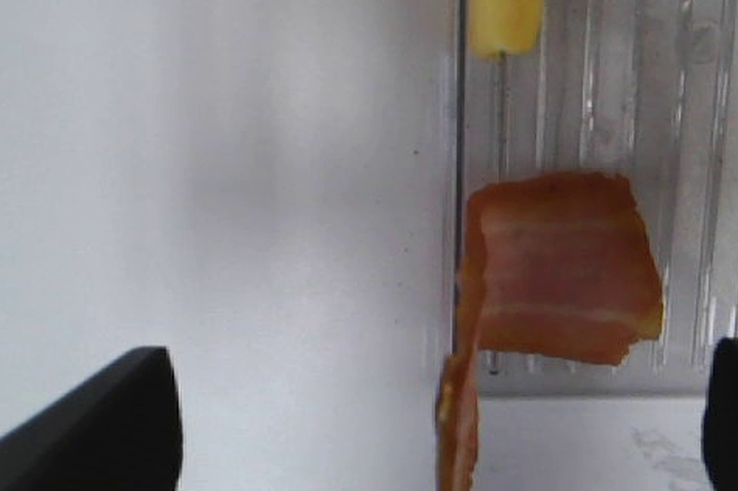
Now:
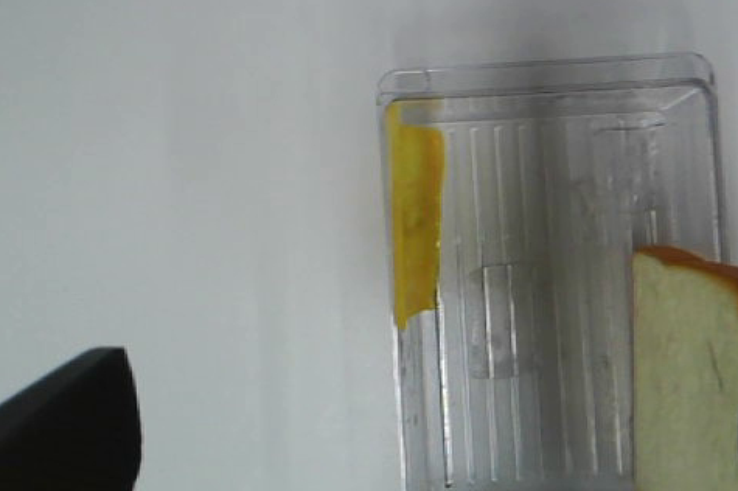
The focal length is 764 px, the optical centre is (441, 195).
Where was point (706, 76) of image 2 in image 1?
out of view
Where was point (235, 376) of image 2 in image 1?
[111, 167]
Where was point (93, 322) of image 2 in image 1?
out of view
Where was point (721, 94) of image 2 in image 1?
out of view
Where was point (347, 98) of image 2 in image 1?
out of view
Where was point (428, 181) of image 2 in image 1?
out of view
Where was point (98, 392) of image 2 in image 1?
on the gripper
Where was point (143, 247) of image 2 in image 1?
out of view
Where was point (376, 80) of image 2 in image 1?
out of view
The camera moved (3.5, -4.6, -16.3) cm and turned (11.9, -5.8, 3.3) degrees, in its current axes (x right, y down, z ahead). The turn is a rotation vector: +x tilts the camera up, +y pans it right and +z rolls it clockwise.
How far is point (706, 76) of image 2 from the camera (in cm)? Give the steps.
In image 1: out of view, so can't triangulate
Depth by eye ≈ 30.9 cm
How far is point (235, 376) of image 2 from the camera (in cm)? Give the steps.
In image 1: (111, 167)
Lens distortion: small
With the camera's turn undone = (111, 167) rotated by (-11.9, 5.8, -3.3) degrees = (198, 342)
Shift in x = 198 - 235 = -37 px
Pixels from centre = 198 - 441 = -243 px
Depth = (focal length × move right - pixels from centre × move ahead) / shift = (764 × 3.5 - (-243) × (-16.3)) / (-37) = (2674 - 3960.9) / (-37) = -1286.9 / (-37) = 34.8 cm
